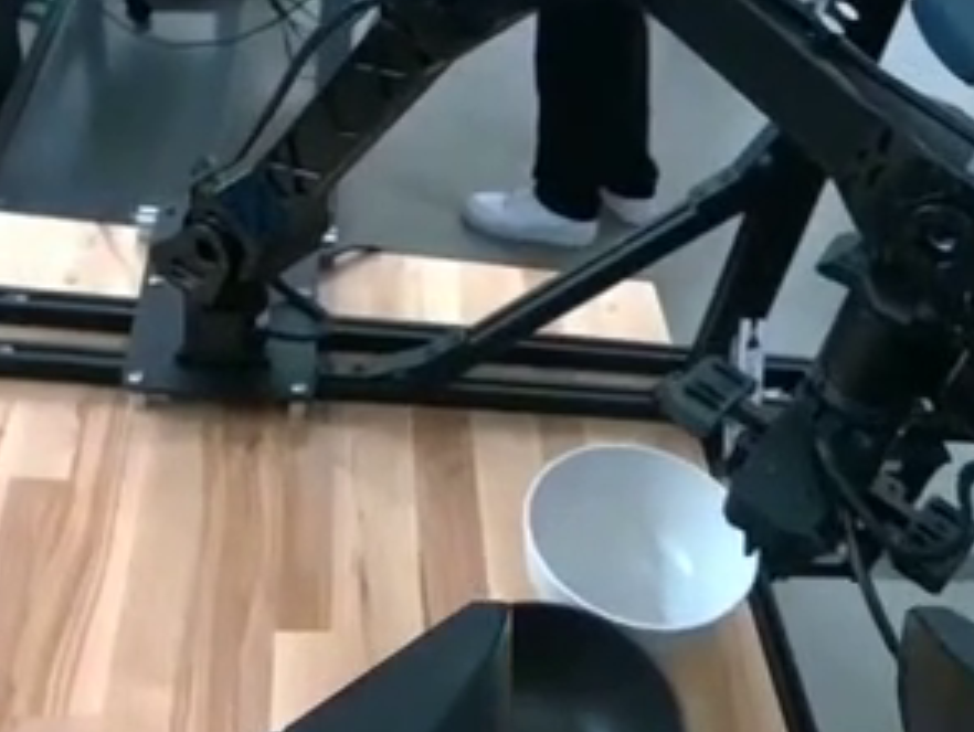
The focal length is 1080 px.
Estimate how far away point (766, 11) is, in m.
0.484
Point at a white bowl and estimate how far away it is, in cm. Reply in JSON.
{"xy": [637, 558], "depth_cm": 71.8}
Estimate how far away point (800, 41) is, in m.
0.484
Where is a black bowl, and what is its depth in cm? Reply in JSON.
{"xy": [594, 707], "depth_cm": 62.8}
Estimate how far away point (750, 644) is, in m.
0.744
